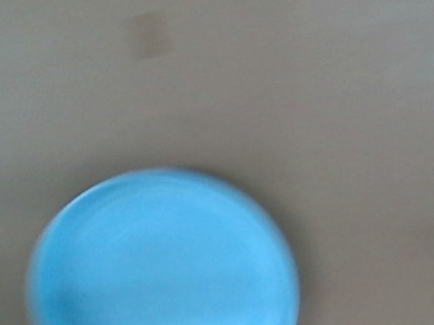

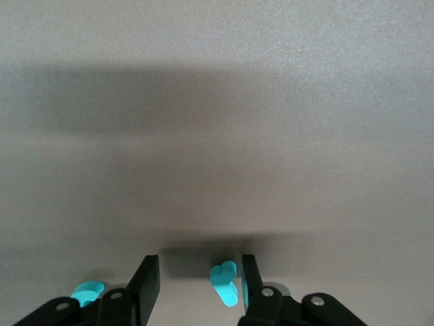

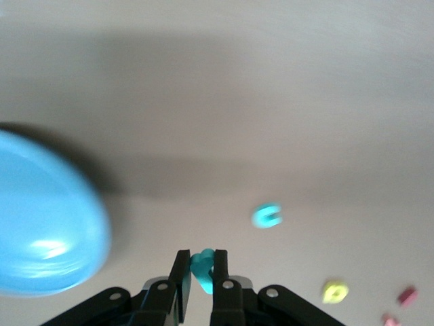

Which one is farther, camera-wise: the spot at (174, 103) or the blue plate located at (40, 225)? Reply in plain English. The blue plate located at (40, 225) is further.
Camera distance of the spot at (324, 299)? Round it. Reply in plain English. Roughly 33 cm from the viewpoint.
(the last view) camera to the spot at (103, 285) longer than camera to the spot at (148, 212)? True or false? True.
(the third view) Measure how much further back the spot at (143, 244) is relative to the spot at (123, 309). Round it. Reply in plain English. That's about 19 cm.
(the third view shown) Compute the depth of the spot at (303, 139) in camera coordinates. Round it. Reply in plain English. 24 cm from the camera.
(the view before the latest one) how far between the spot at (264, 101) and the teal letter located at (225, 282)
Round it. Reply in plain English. It comes to 10 cm.
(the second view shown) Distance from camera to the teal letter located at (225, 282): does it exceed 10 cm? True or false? True.
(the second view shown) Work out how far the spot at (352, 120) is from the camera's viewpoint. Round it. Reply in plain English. That's 14 cm.
